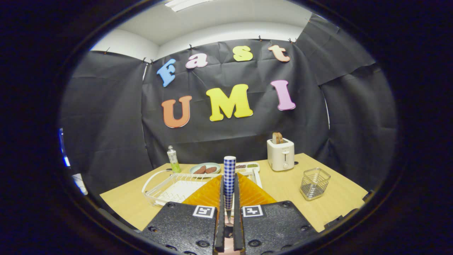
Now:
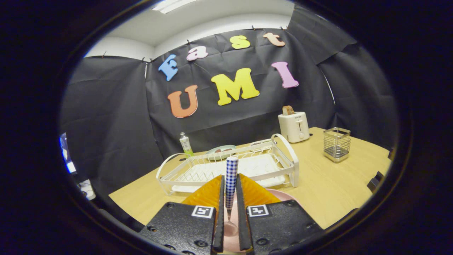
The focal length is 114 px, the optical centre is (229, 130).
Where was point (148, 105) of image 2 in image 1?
[142, 109]
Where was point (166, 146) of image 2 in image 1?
[155, 152]
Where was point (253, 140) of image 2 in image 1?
[240, 160]
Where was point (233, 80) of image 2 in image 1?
[228, 96]
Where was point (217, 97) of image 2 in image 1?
[209, 112]
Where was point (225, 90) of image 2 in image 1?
[219, 105]
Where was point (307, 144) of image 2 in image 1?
[289, 174]
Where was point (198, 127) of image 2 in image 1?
[188, 140]
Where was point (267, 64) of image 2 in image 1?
[266, 81]
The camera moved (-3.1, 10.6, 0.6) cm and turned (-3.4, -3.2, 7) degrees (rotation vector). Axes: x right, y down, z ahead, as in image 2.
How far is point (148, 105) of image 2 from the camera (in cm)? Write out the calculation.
Match in image 1: (142, 109)
Lens distortion: too large to triangulate
Depth by eye ≈ 94.9 cm
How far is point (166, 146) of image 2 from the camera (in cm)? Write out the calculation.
Match in image 1: (155, 152)
Lens distortion: too large to triangulate
Depth by eye ≈ 100.3 cm
